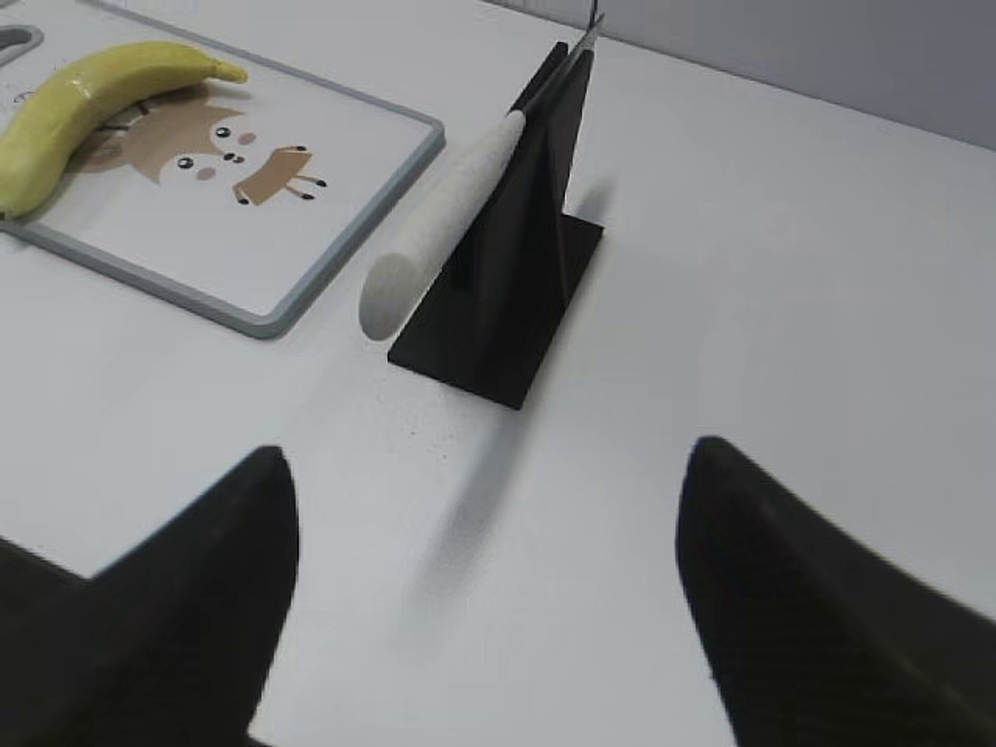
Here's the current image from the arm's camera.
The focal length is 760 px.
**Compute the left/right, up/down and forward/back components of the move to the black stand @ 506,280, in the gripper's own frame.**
1.2cm right, 6.0cm down, 27.4cm forward

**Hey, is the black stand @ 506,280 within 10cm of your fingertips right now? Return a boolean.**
false

